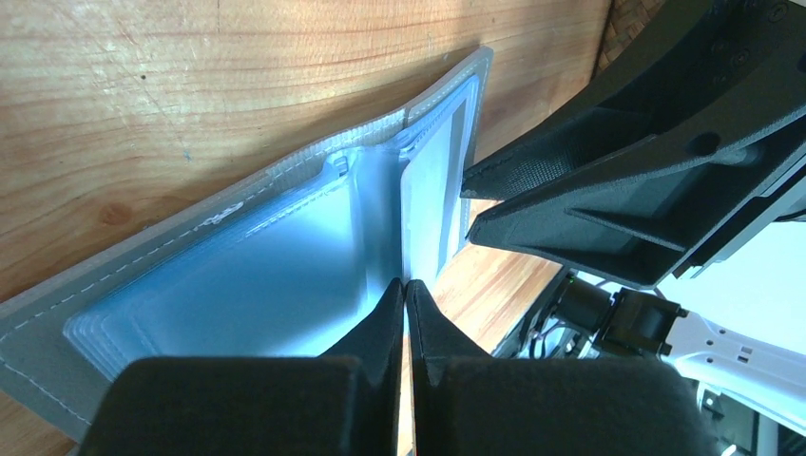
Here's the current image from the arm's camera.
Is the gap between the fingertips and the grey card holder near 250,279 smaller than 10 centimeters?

Yes

